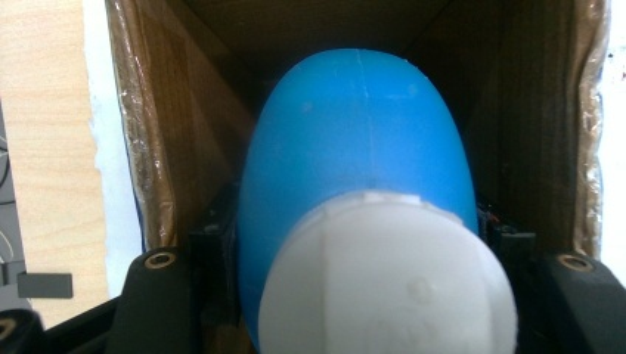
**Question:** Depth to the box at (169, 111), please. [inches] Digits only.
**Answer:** 3.1

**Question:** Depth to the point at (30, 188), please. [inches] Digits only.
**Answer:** 10.2

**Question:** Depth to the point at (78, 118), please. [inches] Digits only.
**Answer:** 9.9

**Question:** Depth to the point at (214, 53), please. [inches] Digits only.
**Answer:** 4.0

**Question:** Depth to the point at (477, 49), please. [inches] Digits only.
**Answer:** 4.1

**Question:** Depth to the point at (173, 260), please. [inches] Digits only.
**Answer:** 2.6

